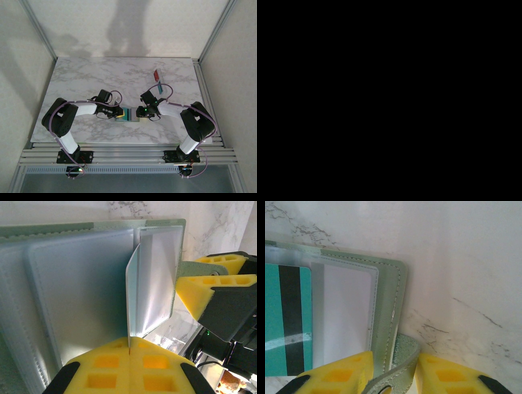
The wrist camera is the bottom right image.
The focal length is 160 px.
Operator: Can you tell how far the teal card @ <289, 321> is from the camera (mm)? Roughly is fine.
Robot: The scene depth at the teal card @ <289, 321> is 113 millimeters.
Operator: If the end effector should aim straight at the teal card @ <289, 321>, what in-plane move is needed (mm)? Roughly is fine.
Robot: Depth aside, aligning with the teal card @ <289, 321> needs a move of 76 millimeters left and 10 millimeters up.
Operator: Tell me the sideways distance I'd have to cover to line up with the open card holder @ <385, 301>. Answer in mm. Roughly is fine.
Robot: To line the gripper up with the open card holder @ <385, 301>, it needs to move 5 millimeters left.
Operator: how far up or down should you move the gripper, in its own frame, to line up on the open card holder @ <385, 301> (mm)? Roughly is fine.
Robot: In the wrist view, the vertical jog that puts the tool tip in line with the open card holder @ <385, 301> is 34 millimeters up.
